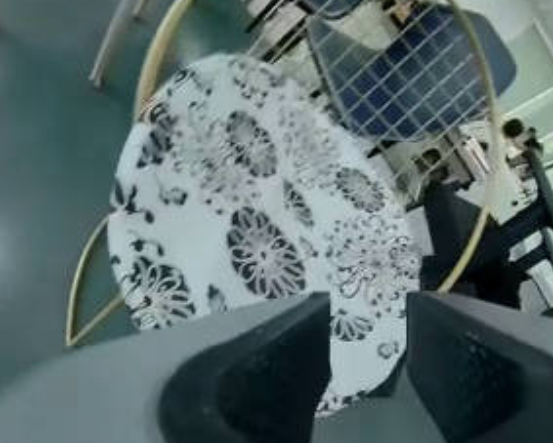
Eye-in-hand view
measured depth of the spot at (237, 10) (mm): 1111
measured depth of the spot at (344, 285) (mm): 355
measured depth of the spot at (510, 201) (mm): 3176
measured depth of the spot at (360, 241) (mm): 393
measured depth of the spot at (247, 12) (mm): 1150
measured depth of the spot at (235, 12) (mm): 1102
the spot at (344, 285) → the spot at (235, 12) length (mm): 1252
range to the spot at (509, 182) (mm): 3101
